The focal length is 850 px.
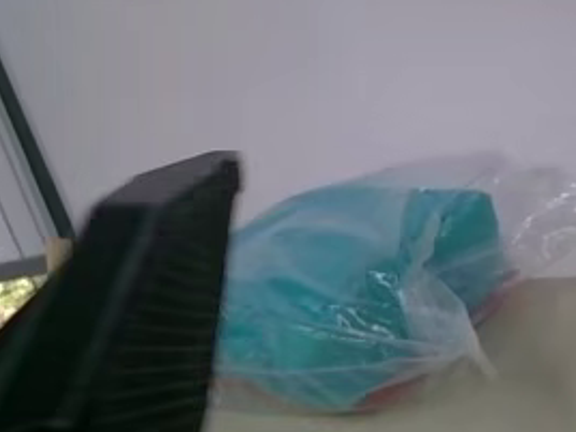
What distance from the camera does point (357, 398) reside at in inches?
20.50

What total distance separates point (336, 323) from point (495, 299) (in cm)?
11.2

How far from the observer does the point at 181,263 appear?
7.9cm

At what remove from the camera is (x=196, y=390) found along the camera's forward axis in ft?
0.270

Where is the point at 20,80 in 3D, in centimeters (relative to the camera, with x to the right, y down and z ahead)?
(-29.3, -15.1, 95.5)

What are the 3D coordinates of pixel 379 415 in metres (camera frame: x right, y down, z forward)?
(0.052, 0.112, 0.493)

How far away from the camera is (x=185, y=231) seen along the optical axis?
0.267ft

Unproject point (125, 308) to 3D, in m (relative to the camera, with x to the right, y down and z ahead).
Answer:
(-0.012, 0.007, 0.068)

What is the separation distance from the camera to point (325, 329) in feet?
1.696

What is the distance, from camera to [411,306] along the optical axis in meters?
0.504

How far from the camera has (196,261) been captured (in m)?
0.084

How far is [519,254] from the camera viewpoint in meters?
0.580

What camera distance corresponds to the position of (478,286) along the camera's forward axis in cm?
54.3
